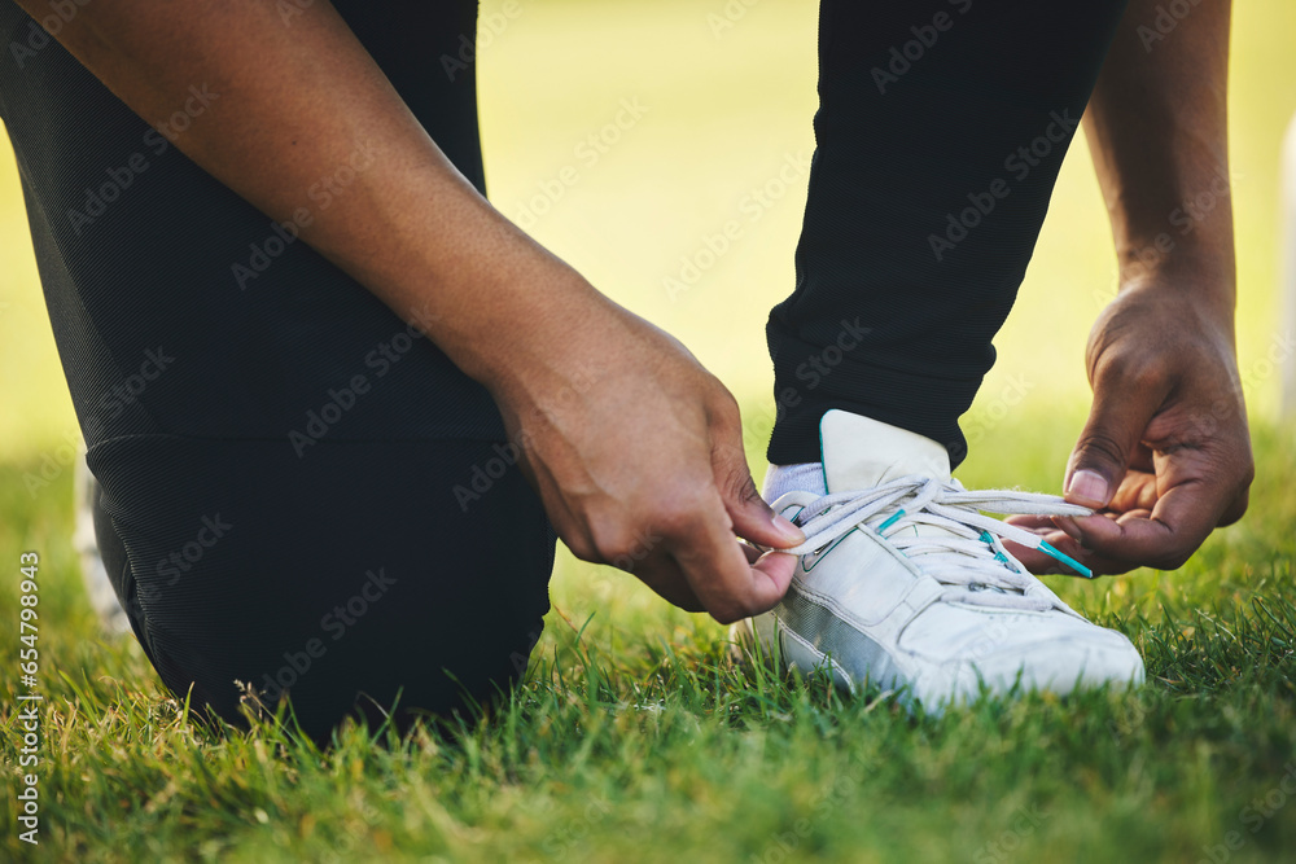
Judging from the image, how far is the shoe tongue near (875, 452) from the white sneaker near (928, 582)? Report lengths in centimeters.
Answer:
7.8 cm.
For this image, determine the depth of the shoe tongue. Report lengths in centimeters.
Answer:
69.1 cm.
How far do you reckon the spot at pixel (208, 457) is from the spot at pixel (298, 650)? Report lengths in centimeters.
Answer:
10.6 cm.
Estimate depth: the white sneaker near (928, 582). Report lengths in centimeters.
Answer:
64.6 cm.
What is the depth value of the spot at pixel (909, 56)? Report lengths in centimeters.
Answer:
67.4 cm.
